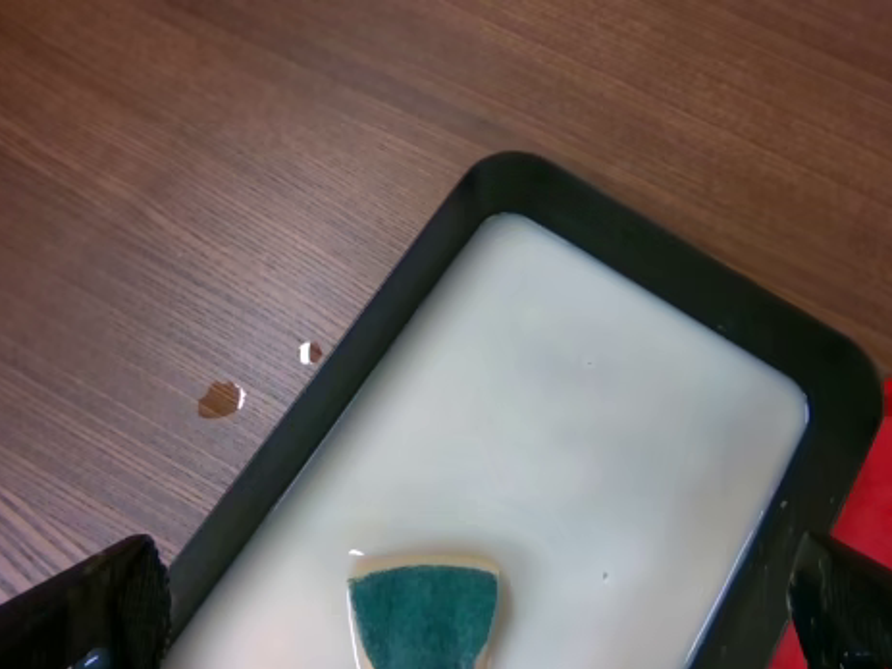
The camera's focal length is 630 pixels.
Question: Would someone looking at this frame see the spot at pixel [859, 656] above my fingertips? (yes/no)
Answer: no

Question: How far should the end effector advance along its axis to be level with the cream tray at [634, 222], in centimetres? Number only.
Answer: 18.2

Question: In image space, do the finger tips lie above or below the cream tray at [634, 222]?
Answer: below

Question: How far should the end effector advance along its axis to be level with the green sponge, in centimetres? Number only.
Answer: 9.7

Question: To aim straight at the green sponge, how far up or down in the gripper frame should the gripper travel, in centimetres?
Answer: 12.6 down

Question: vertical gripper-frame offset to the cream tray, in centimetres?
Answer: 0.6 up

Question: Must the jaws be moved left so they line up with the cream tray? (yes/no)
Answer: no

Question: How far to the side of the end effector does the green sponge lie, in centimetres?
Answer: 2.0 left

